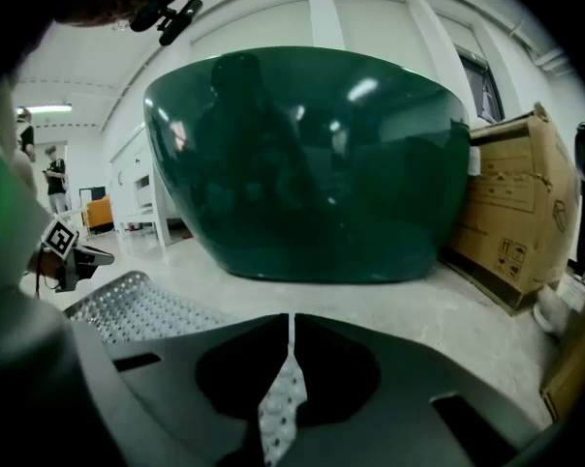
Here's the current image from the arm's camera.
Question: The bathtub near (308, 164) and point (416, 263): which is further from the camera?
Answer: Point (416, 263)

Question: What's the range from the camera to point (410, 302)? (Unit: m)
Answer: 0.284 m

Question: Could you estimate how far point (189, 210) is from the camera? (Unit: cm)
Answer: 32.8 cm

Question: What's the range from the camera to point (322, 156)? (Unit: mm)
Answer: 225 mm

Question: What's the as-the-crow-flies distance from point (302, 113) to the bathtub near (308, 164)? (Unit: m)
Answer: 0.083 m

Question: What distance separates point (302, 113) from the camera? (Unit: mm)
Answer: 192 mm

